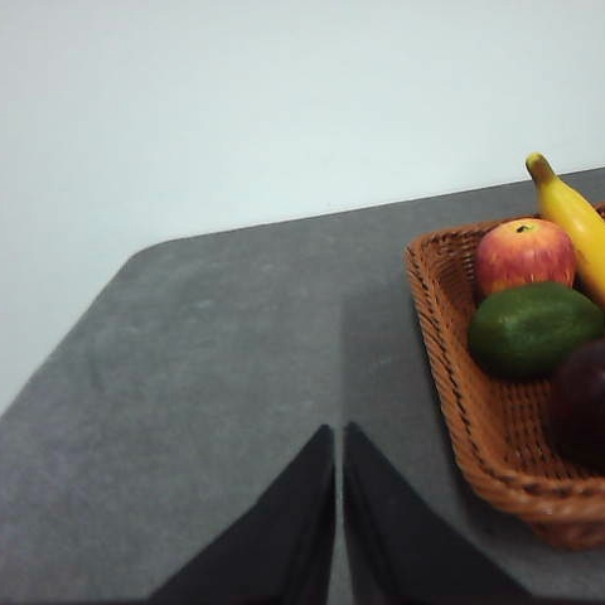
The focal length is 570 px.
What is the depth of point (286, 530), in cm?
8.1
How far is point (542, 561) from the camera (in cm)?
26.0
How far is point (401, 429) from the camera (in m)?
0.353
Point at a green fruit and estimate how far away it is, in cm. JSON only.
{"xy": [527, 327], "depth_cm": 33.3}
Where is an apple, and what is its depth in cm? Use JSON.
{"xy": [524, 251], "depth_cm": 38.2}
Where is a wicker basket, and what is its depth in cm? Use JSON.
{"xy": [577, 509], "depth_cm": 21.2}
